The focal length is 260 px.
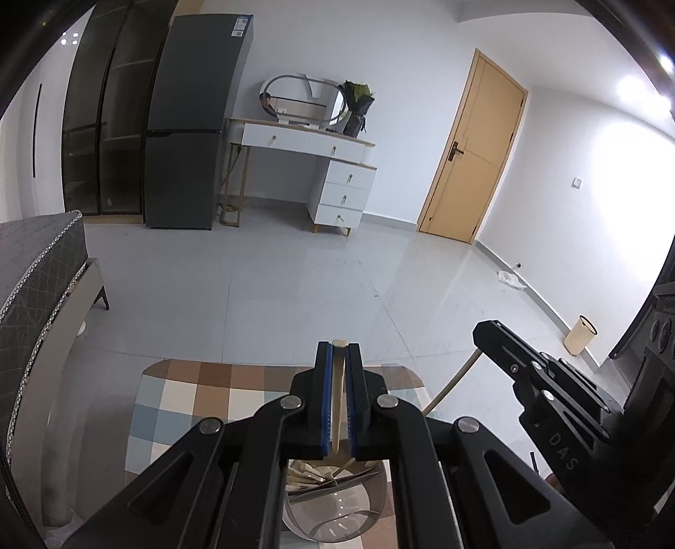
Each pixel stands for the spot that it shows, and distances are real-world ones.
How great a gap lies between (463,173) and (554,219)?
3.585ft

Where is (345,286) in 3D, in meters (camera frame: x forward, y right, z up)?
(1.415, 0.050, 0.008)

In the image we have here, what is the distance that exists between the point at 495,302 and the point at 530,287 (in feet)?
2.775

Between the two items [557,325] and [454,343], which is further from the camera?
[557,325]

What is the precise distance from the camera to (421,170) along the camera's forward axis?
2.182 meters

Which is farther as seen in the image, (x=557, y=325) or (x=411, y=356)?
(x=557, y=325)

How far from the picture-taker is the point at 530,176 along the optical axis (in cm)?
206.4

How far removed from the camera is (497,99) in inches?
69.72

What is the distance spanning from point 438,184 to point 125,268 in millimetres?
2648

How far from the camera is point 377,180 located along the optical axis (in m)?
2.157

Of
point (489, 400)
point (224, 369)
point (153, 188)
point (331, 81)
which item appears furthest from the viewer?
point (331, 81)

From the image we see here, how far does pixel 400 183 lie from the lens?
2231 mm

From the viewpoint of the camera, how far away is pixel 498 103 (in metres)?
1.801

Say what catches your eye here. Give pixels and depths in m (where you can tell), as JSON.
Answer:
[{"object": "door", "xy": [477, 148], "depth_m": 2.127}, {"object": "checkered cloth", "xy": [190, 406], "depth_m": 0.355}, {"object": "round beige stick", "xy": [452, 384]}, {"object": "white dressing table", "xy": [321, 169], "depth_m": 1.698}, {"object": "grey bed", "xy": [38, 270]}, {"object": "smoky clear holder cup", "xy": [338, 520]}]

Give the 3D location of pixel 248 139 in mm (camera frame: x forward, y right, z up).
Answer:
(1269, -508, 861)

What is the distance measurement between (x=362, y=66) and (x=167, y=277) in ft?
6.500

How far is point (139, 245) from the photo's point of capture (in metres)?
1.183

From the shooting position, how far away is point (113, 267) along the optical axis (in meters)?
0.982
